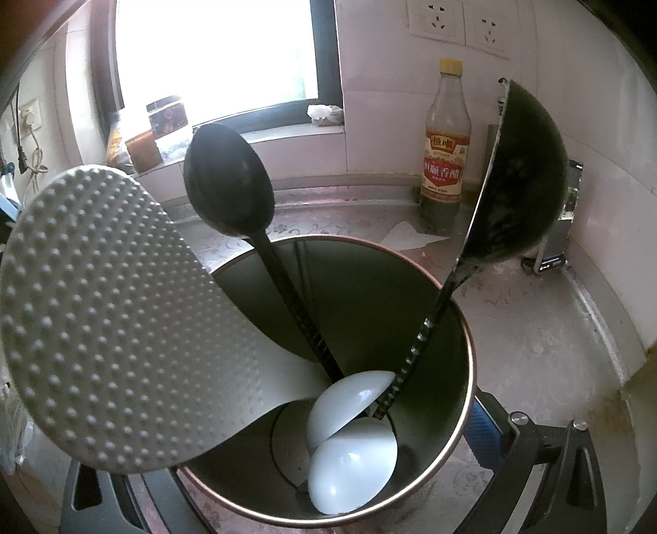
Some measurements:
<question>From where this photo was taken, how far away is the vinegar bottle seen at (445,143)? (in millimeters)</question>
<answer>From the lens, the vinegar bottle seen at (445,143) is about 264 millimeters away.</answer>
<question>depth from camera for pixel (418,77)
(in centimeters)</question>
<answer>Pixel (418,77) has a depth from the camera of 25.1 centimeters.</answer>
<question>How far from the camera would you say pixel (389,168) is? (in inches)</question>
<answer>Looking through the camera, pixel (389,168) is about 14.3 inches away.</answer>
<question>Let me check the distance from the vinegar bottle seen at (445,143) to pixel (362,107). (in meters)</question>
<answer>The direct distance between the vinegar bottle seen at (445,143) and pixel (362,107) works out to 0.131 meters.</answer>
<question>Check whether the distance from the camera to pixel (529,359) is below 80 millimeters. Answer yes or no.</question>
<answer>no</answer>
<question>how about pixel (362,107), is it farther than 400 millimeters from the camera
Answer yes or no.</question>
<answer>no</answer>
